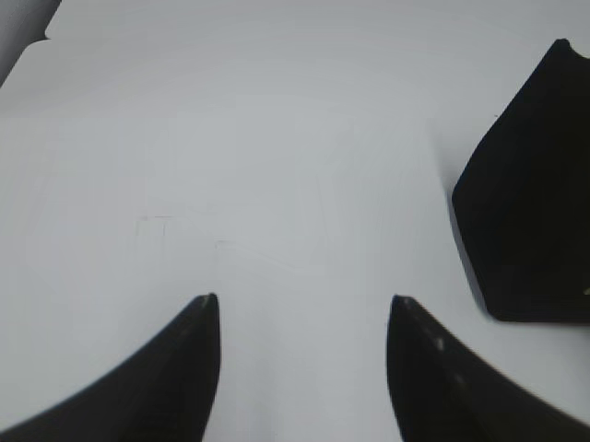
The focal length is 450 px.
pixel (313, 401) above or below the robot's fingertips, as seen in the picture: below
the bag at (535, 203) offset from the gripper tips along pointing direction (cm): 16
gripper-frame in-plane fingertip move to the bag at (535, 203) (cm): 14 to the right / 2 down
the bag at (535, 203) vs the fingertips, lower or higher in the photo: higher
